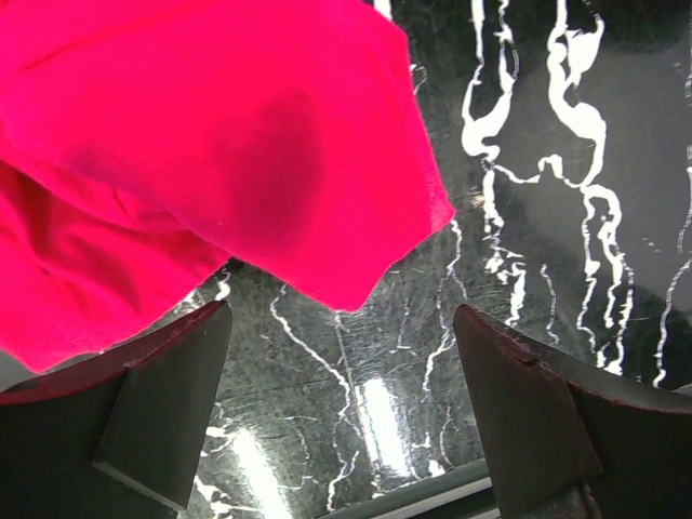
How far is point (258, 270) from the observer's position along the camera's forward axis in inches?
6.74

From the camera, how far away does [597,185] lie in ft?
0.619

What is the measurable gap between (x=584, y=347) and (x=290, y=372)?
155 mm

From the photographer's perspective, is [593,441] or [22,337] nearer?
[593,441]

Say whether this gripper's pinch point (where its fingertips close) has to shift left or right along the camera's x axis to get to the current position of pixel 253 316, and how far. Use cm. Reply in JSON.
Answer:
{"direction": "left", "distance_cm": 3.8}

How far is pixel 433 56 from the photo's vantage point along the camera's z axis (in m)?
0.155

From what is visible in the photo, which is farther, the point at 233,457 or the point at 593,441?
the point at 233,457

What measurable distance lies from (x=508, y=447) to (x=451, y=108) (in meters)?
0.121

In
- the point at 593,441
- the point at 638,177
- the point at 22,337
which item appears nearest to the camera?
the point at 593,441

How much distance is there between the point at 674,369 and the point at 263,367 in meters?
0.236

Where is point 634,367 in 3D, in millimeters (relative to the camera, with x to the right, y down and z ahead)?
(162, 59, 236)

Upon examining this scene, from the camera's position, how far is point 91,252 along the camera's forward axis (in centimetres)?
14.5

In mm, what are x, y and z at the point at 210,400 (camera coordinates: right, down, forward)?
(-43, 43, 131)

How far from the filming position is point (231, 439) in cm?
19.8

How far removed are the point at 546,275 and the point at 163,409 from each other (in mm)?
174

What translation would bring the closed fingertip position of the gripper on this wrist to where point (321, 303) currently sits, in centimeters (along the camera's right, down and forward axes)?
(-0.9, -0.2, 3.0)

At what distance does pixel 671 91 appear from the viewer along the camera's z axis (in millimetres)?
180

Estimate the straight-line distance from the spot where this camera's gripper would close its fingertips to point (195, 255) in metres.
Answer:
0.058

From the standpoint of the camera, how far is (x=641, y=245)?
0.206 metres

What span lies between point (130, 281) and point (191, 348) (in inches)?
2.06

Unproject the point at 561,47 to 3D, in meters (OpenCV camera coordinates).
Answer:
(0.084, -0.085, 0.163)

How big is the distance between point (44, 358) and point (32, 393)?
103 millimetres

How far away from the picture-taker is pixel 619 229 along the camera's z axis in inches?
7.86

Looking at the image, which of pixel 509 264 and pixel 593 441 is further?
pixel 509 264

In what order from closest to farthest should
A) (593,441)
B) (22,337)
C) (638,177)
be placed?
(593,441) < (22,337) < (638,177)

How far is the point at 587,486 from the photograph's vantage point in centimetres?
7.1

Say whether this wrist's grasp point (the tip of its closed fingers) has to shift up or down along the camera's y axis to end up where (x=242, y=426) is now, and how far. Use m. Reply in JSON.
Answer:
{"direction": "down", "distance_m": 0.057}
